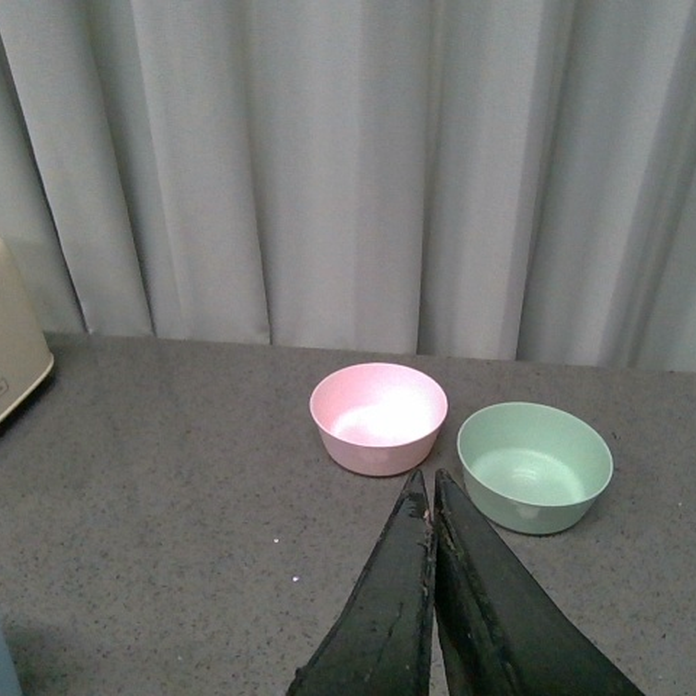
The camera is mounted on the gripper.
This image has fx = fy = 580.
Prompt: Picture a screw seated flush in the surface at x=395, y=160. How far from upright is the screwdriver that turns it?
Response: about 87 deg

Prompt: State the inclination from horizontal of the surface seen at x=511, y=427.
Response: about 73 deg

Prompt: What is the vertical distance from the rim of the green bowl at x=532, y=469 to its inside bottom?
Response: about 4.5 cm

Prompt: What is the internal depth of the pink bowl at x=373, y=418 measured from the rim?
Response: about 4.5 cm

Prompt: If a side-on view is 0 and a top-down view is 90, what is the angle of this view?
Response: about 31 deg

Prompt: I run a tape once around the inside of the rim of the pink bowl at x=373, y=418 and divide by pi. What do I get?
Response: about 11.6 cm

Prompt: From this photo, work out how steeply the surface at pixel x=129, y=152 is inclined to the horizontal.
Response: about 89 deg

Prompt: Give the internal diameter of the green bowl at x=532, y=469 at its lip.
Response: about 11.3 cm

